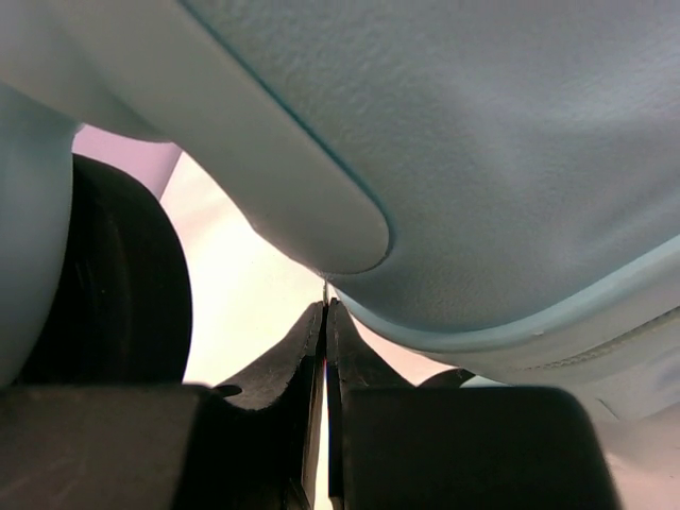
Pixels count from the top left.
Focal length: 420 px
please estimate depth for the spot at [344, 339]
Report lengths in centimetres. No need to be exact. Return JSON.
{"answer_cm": 11}
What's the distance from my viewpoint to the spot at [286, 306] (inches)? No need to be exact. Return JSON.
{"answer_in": 15}
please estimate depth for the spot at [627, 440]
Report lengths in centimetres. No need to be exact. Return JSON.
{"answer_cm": 17}
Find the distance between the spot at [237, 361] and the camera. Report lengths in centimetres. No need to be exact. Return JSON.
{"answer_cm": 39}
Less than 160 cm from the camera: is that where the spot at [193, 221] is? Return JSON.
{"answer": true}
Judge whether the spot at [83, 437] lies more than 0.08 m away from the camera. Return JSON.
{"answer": false}
